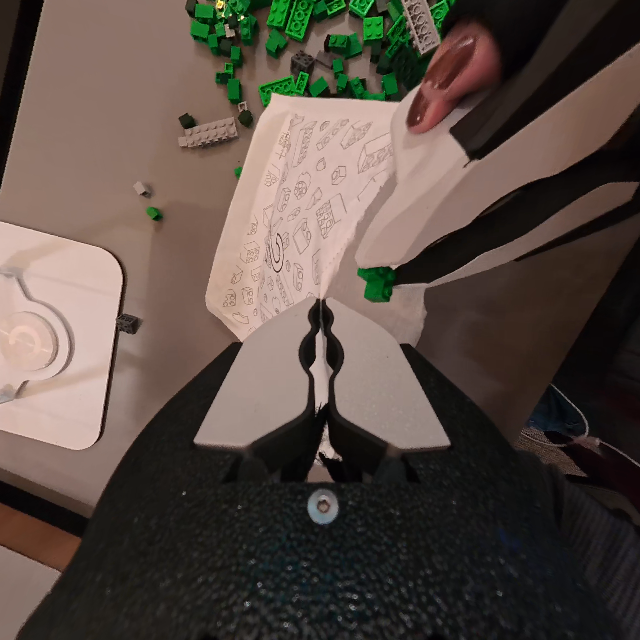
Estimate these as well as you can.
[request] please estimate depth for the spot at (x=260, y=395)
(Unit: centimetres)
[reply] 7.6 cm
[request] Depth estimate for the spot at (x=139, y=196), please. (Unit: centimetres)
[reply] 26.3 cm
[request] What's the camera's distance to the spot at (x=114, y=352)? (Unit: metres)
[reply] 0.287 m
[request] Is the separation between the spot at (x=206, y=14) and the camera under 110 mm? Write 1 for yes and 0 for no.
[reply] 0
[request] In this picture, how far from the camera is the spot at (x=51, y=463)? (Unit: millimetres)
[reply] 308 mm
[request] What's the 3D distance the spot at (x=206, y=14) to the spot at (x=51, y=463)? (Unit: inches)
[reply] 19.0 in
